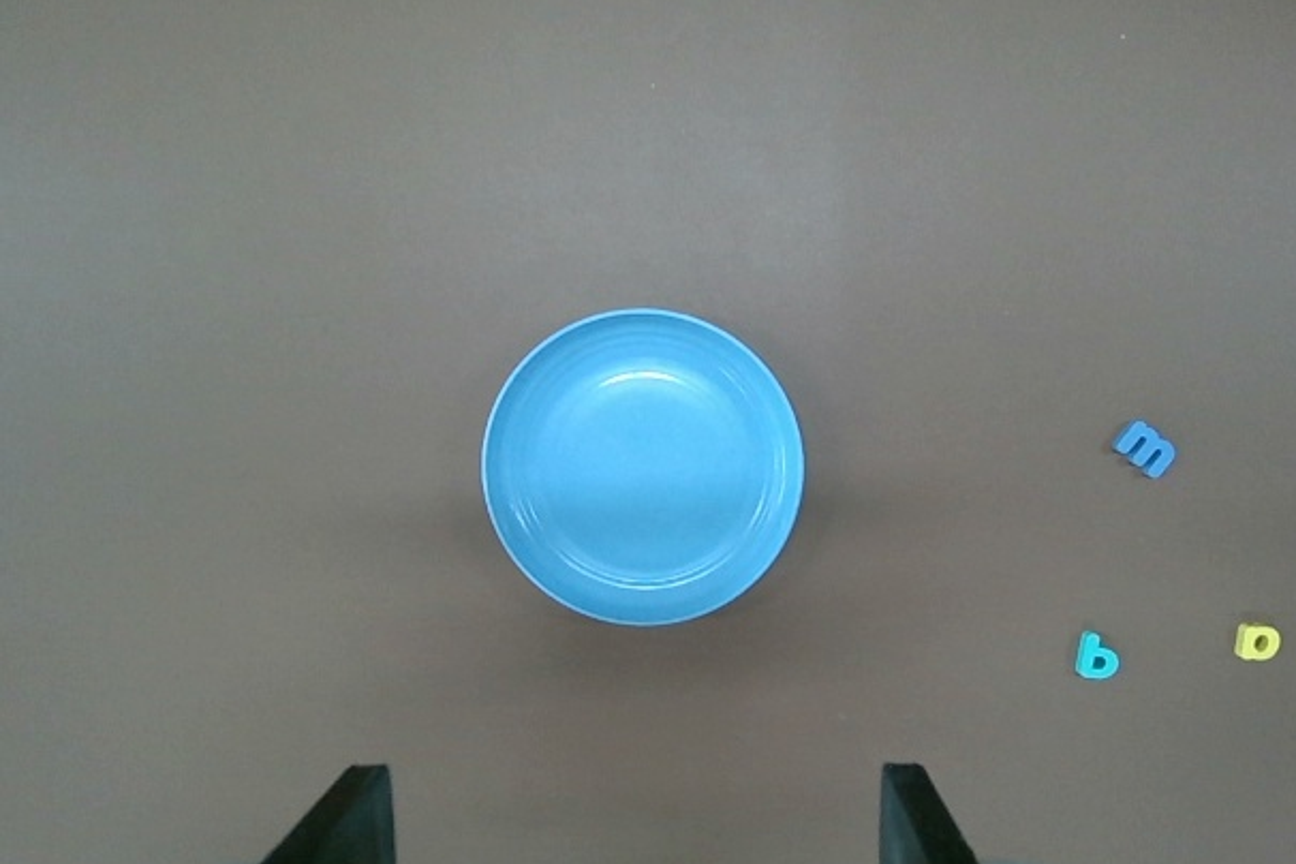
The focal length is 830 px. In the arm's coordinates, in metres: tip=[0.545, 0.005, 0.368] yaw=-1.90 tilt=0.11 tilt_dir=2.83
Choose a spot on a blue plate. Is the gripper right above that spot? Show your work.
Blue plate: pixel (644, 448)
Where the gripper would land: (673, 454)
Offset right in the image ~ -0.019 m
Offset up in the image ~ 0.005 m
Image right, in the arm's axes = (cos(yaw), sin(yaw)) = (cos(-1.90), sin(-1.90)) = (-0.323, -0.946)
Image up, in the arm's axes = (-sin(yaw), cos(yaw)) = (0.946, -0.323)
Move = offset right * image right + offset up * image up = -0.019 * (-0.323, -0.946) + 0.005 * (0.946, -0.323) = (0.011, 0.016) m
New position = tip + move = (0.545, 0.005) + (0.011, 0.016) = (0.556, 0.021) m
Length of the move = sqrt(0.011**2 + 0.016**2) = 0.019 m
Lined up (within 0.02 m)? 0.019 < 0.02, so yes
